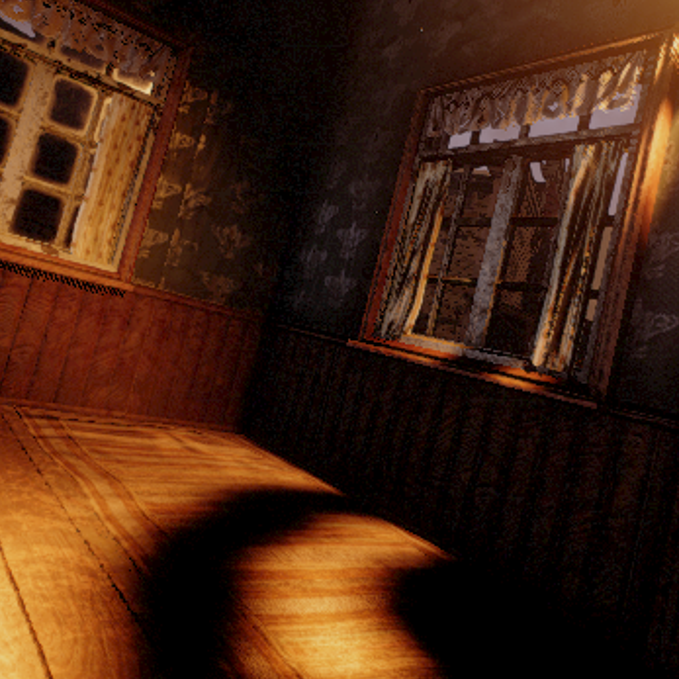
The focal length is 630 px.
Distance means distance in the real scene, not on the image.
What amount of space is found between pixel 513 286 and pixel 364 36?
2.54m

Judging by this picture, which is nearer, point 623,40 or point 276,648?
point 276,648

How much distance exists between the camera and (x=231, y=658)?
1586 mm

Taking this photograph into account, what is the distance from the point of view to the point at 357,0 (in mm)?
4645

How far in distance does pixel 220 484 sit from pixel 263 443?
1.37 metres

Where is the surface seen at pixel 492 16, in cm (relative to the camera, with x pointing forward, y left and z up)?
(347, -89, 188)

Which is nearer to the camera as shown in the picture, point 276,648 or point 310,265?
point 276,648

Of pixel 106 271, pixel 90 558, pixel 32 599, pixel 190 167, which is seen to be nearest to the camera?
pixel 32 599

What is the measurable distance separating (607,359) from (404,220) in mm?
1555

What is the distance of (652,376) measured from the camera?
2444 mm

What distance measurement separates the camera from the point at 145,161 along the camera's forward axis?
153 inches

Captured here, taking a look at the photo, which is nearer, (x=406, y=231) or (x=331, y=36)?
(x=406, y=231)

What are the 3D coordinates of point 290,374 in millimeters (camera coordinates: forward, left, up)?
(4279, 331, -217)

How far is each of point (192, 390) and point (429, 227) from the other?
199 cm

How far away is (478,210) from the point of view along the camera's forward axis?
1809 cm

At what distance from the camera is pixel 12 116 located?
3.47m

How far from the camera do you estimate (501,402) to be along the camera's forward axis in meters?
2.91

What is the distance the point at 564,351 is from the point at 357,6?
3376 millimetres

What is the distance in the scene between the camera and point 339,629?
188cm

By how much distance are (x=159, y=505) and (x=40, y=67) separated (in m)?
2.64

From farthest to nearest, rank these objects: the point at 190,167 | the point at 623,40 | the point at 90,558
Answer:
the point at 190,167
the point at 623,40
the point at 90,558

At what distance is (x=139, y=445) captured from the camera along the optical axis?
3.36m

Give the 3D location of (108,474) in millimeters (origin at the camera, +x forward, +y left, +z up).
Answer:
(2755, 992, -564)
